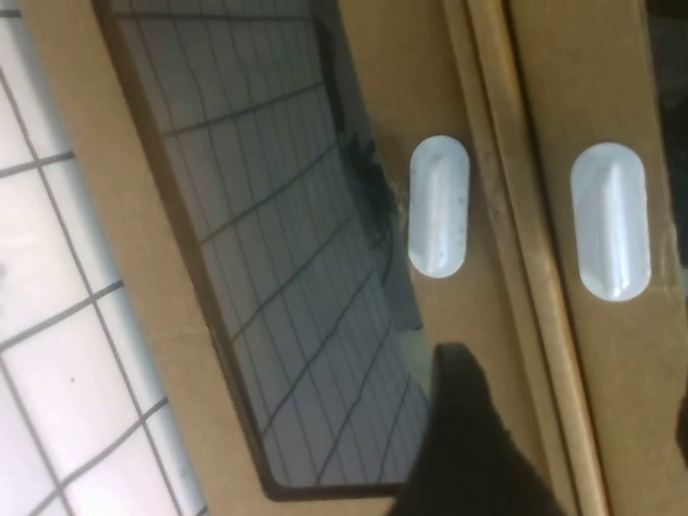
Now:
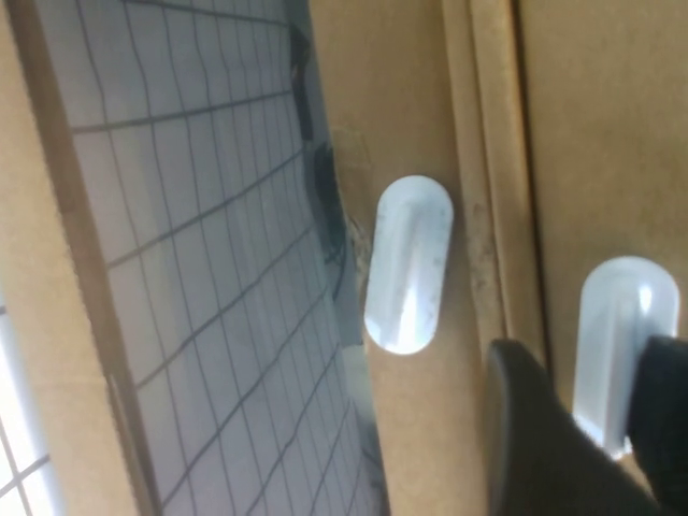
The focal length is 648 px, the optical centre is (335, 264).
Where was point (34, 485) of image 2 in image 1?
[156, 424]
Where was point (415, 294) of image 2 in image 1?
[446, 227]
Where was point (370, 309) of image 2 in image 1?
[412, 244]
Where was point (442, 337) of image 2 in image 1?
[470, 261]
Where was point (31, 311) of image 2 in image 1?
[145, 280]
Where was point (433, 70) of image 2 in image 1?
[442, 53]
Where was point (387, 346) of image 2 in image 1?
[428, 273]
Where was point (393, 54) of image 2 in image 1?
[411, 44]
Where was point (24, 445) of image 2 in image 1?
[145, 392]
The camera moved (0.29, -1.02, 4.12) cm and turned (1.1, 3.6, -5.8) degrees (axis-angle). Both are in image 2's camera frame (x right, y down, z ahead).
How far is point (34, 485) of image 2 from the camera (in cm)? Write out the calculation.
Same point in image 1: (156, 424)
Lens distortion: small
Without the rotation = (156, 424) rotated by (-1.1, -3.6, 5.8) degrees = (94, 419)
Shift in y = 419 − 485 = -66 px
Pixels from centre = 419 − 264 = 155 px
Depth = (focal length × move down − pixels from centre × move ahead) / shift = (648 × (-1.02) − 155 × 4.12) / (-66) = (-660.96 − 638.6) / (-66) = -1299.56 / (-66) = 19.7 cm
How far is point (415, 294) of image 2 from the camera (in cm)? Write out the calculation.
Same point in image 1: (446, 227)
Lens distortion: small
Without the rotation = (446, 227) rotated by (-1.1, -3.6, 5.8) degrees = (407, 249)
Shift in y = 249 − 294 = -45 px
Pixels from centre = 249 − 264 = -15 px
Depth = (focal length × move down − pixels from centre × move ahead) / shift = (648 × (-1.02) − (-15) × 4.12) / (-45) = (-660.96 − (-61.8)) / (-45) = -599.16 / (-45) = 13.3 cm
